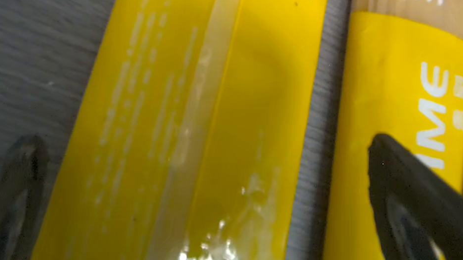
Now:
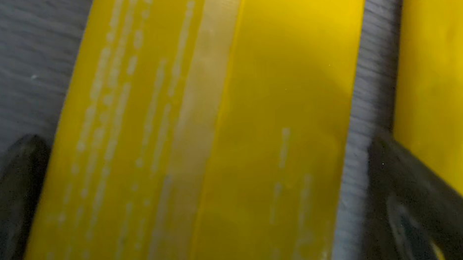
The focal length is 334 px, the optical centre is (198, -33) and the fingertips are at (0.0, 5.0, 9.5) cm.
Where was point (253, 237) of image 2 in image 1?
[233, 217]
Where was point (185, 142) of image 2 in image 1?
[186, 140]
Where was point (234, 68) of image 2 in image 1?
[225, 82]
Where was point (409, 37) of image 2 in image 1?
[351, 62]
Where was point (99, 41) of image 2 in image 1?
[120, 55]
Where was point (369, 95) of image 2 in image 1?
[319, 107]
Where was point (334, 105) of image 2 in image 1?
[296, 114]
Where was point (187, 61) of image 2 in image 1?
[190, 75]
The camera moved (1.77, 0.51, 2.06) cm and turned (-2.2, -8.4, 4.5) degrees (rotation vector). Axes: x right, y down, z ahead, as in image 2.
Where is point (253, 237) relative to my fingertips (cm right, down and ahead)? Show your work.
Same point in image 1: (233, 217)
Lens distortion: small
Corrected for the turn = (233, 217) rotated by (2.2, 8.4, -4.5) degrees = (301, 199)
Disparity in x = 301 - 253 = 48 px
Pixels from centre = 301 - 198 = 103 px
Depth = (focal length · move right - pixels from centre · move ahead) / disparity = (334 · 1.77 - 103 · 2.06) / 48 = (591.18 - 212.18) / 48 = 379 / 48 = 7.9 cm
Right of the camera ≈ 1.3 cm
Down from the camera ≈ 6.0 cm
Offset = (right, down, depth) - fingertips = (1.3, 6.0, 7.9) - (0.0, 5.0, 9.5) = (1.3, 1.0, -1.6) cm
Would the fingertips close on that exact spot? yes
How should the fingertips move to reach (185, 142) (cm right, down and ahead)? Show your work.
Same point in image 1: (186, 140)
Lens distortion: small
Corrected for the turn = (186, 140) rotated by (2.2, 8.4, -4.5) degrees = (248, 124)
Disparity in x = 248 - 185 = 63 px
Pixels from centre = 248 - 198 = 50 px
Depth = (focal length · move right - pixels from centre · move ahead) / disparity = (334 · 1.77 - 50 · 2.06) / 63 = (591.18 - 103) / 63 = 488.18 / 63 = 7.7 cm
Right of the camera ≈ -0.3 cm
Down from the camera ≈ 3.8 cm
Offset = (right, down, depth) - fingertips = (-0.3, 3.8, 7.7) - (0.0, 5.0, 9.5) = (-0.3, -1.2, -1.8) cm
Would the fingertips close on that exact spot? no
